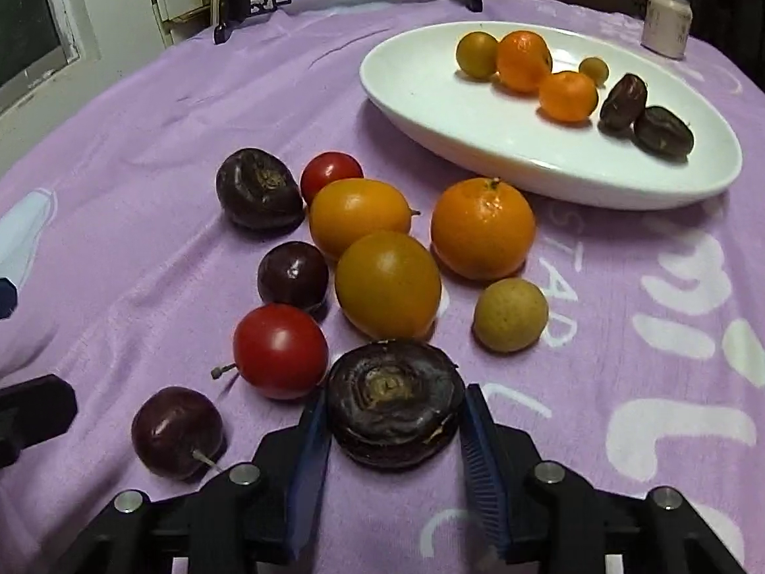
Along the image's vertical axis, the wrinkled dark fruit at (395, 411) is displaced from the purple cloth at (700, 273) in this direction: down.
From the camera's view, relative to the wrinkled dark fruit at (395, 411), the purple cloth at (700, 273) is on the right.
